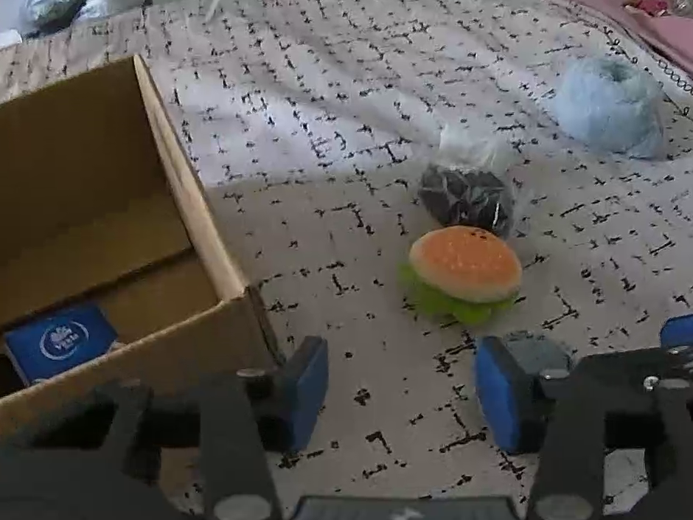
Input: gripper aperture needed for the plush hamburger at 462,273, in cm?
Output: approx. 6.0 centimeters
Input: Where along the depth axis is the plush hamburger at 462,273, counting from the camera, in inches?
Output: approx. 11.0 inches
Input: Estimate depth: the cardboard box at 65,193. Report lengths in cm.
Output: approx. 29.6 centimeters
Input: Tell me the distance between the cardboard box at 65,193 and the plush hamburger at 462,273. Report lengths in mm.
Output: approx. 245 millimeters
